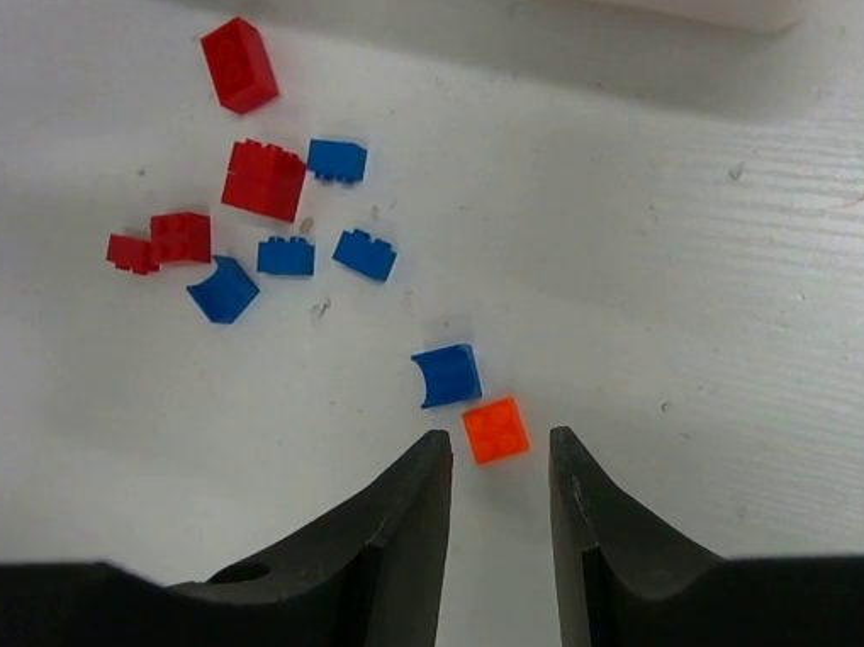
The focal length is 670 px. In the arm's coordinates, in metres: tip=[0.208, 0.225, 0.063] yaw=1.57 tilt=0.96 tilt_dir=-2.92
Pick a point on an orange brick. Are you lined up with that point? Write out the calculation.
Orange brick: at (494, 428)
Where the gripper would land, going straight down: (550, 431)
Gap right in the image ≈ -0.015 m
Gap up in the image ≈ 0.001 m
Image right, in the arm's axes = (cos(yaw), sin(yaw)) = (cos(1.57), sin(1.57)) = (0.001, 1.000)
Image up, in the arm's axes = (-sin(yaw), cos(yaw)) = (-1.000, 0.001)
Move = gap right × image right + gap up × image up = -0.015 × (0.001, 1.000) + 0.001 × (-1.000, 0.001) = (-0.001, -0.015) m
New position = tip + move = (0.208, 0.225) + (-0.001, -0.015) = (0.207, 0.210) m
Distance to move = √((-0.001)² + (-0.015)²) = 0.015 m
Lined up (within 0.02 m)? 0.015 < 0.02, so yes
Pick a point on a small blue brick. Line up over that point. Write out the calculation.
Small blue brick: at (370, 257)
Where the gripper would land, going straight down: (550, 431)
Gap right in the image ≈ -0.051 m
Gap up in the image ≈ 0.052 m
Image right, in the arm's axes = (cos(yaw), sin(yaw)) = (cos(1.57), sin(1.57)) = (0.001, 1.000)
Image up, in the arm's axes = (-sin(yaw), cos(yaw)) = (-1.000, 0.001)
Move = gap right × image right + gap up × image up = -0.051 × (0.001, 1.000) + 0.052 × (-1.000, 0.001) = (-0.052, -0.051) m
New position = tip + move = (0.208, 0.225) + (-0.052, -0.051) = (0.156, 0.174) m
Distance to move = √((-0.052)² + (-0.051)²) = 0.073 m
Lined up already (within 0.02 m)? 0.073 ≥ 0.02, so no
